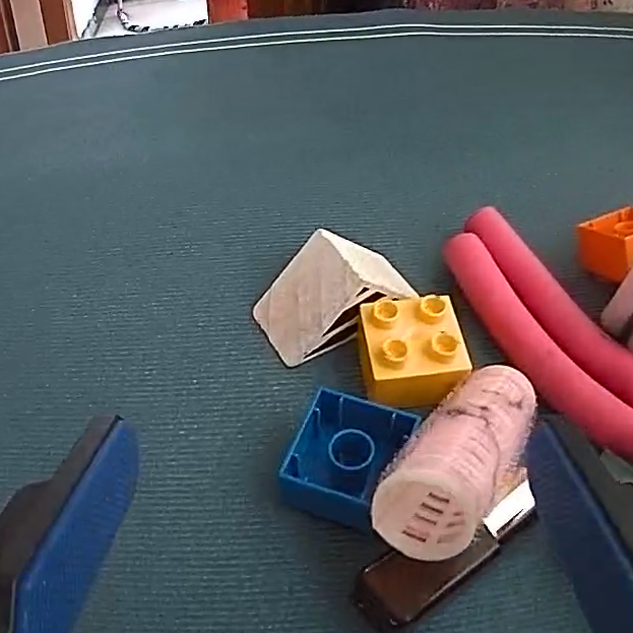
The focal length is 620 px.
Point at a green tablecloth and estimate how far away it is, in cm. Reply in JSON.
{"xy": [40, 277], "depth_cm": 24.7}
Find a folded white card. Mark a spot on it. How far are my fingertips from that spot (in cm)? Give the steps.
Where the fingertips would meet: at (330, 421), depth ≈ 13.1 cm
Folded white card: at (324, 288), depth ≈ 21.3 cm
Forward = object depth - fingertip depth = 21.3 - 13.1 = 8.2 cm
Right of the fingertips ≈ -0.2 cm
Down from the fingertips ≈ -2.5 cm
Distance = sqrt(forward^2 + right^2 + down^2) = sqrt(8.2^2 + (-0.2)^2 + (-2.5)^2) = 8.6 cm
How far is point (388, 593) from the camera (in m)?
0.140
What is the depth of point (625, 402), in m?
0.177
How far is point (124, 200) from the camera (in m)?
0.285
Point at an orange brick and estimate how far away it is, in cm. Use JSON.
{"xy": [629, 242], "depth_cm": 20.9}
